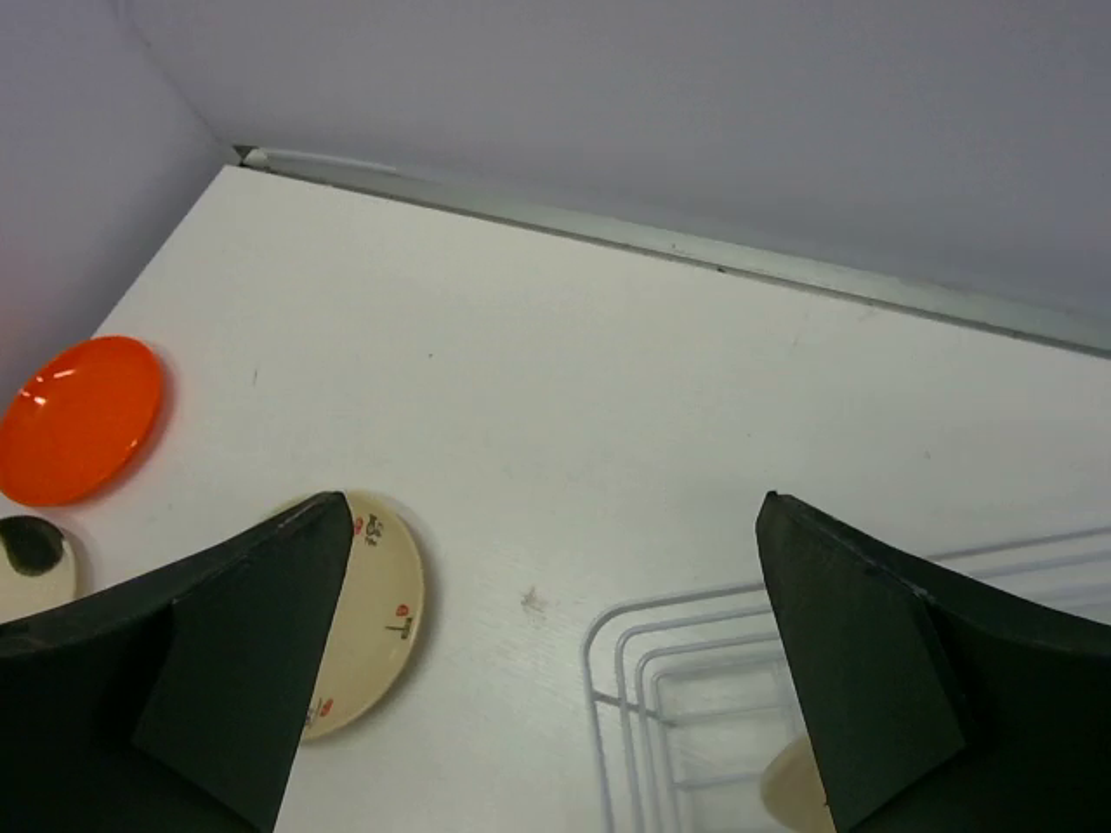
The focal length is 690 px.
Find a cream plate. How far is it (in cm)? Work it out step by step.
Position in the image: (379, 608)
Endpoints: (354, 717), (392, 511)
Size in pixels = √((392 - 354)² + (717 - 511)²) = 209 px
True size ≈ 12.1 cm
Depth = focal length · true size / size in pixels = 690 · 12.1 / 209 = 39.9 cm
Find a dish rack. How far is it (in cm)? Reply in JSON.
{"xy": [691, 703], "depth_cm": 35.6}
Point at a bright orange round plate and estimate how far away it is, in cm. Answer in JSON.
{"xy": [78, 420], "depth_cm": 54.9}
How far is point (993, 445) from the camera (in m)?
0.379
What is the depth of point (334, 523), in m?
0.140
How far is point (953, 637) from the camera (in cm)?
7.5
